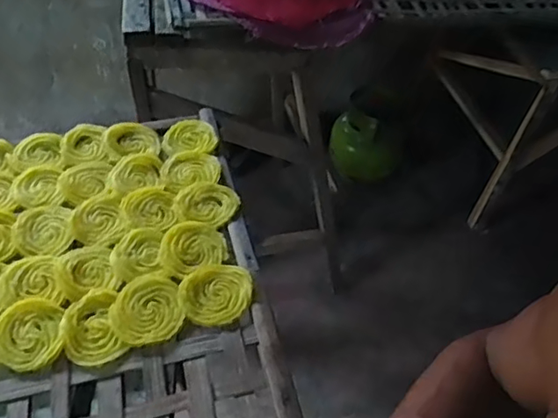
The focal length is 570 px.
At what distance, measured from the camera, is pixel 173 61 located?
1186 millimetres

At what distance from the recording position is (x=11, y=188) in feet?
2.342

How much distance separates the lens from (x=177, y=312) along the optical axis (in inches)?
23.71

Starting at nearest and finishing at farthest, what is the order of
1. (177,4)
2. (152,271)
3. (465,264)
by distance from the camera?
(152,271), (177,4), (465,264)

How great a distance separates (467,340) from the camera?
445 millimetres

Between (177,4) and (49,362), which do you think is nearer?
(49,362)

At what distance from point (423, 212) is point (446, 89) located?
40.0 cm

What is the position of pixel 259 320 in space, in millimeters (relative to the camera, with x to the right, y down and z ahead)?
(-20, 117, 597)

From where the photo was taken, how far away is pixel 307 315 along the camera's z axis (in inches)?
62.41

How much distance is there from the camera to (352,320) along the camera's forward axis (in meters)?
1.603

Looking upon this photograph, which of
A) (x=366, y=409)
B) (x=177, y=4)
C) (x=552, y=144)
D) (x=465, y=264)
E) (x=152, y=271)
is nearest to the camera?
(x=152, y=271)

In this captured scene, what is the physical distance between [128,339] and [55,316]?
82 mm

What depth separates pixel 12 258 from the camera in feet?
2.115

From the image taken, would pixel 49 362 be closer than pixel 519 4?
Yes

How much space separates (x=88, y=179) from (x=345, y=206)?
46.98 inches

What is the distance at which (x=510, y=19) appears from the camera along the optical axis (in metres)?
1.272

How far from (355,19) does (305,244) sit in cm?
67.7

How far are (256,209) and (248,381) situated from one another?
1.373 m

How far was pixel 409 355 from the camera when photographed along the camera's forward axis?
1559 millimetres

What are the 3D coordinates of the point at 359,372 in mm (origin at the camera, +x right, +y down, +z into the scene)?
(216, 438, 1531)

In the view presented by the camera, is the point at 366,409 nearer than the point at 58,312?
No

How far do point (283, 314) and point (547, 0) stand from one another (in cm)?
102.0

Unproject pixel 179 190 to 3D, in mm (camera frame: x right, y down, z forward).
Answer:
(-125, -24, 723)
